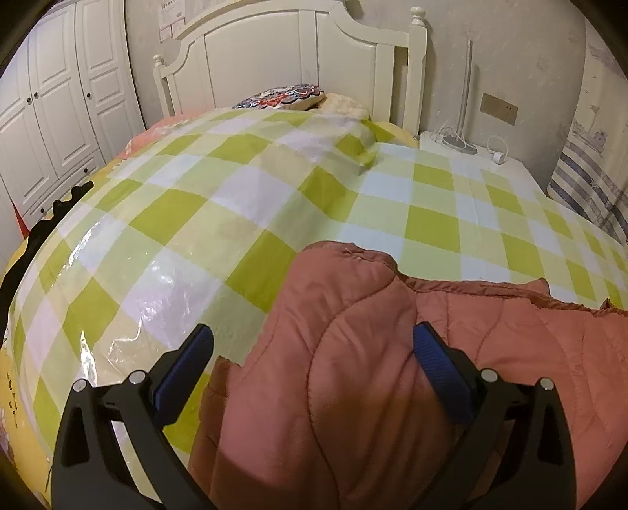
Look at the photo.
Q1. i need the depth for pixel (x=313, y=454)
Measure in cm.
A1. About 6.8 centimetres.

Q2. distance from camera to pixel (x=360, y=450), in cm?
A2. About 6.9 centimetres.

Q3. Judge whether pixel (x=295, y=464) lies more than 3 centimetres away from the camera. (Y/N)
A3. Y.

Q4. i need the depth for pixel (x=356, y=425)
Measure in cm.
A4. About 7.5 centimetres.

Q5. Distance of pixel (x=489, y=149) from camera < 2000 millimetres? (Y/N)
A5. Y.

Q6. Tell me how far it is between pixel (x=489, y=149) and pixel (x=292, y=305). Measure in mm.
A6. About 1124 millimetres.

